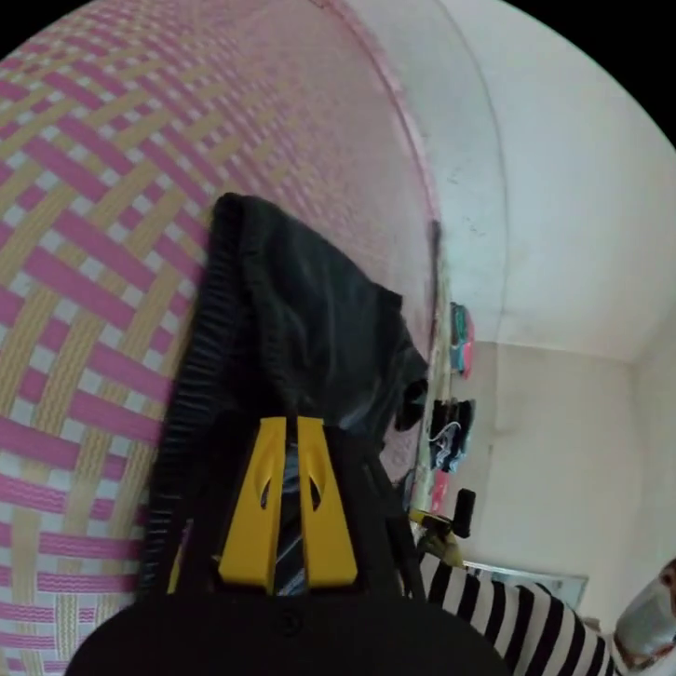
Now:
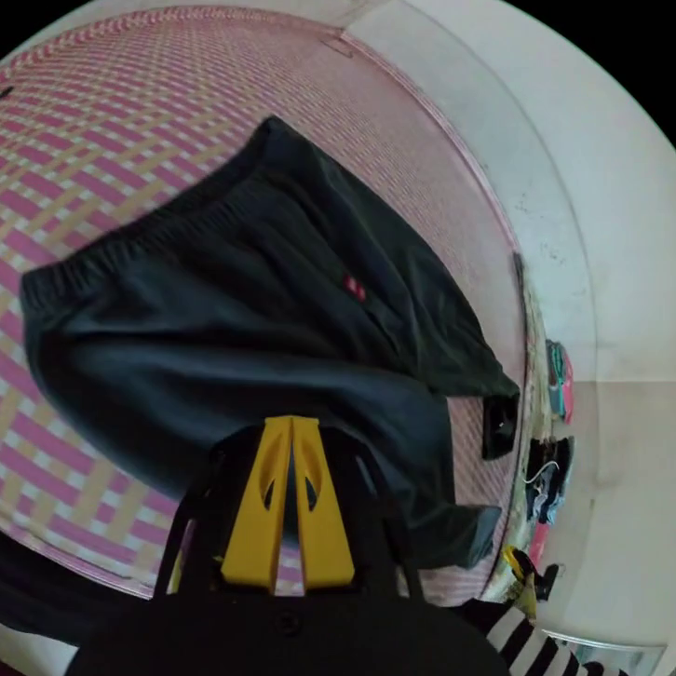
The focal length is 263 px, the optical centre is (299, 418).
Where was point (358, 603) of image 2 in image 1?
on the gripper
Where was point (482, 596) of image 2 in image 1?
hidden
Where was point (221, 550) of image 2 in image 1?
on the gripper
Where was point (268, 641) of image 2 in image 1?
on the gripper
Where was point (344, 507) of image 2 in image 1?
on the gripper
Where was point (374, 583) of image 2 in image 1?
on the gripper
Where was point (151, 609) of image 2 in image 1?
on the gripper
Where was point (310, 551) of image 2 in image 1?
on the gripper
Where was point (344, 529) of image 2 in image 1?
on the gripper
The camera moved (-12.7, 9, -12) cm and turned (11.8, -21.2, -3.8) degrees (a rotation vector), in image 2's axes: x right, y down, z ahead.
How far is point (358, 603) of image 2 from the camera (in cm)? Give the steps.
In image 1: it moves with the camera, so can't triangulate
Estimated depth ≈ 4.9 cm
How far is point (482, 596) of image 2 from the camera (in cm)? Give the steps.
In image 1: hidden, so can't triangulate
Estimated depth ≈ 55.9 cm
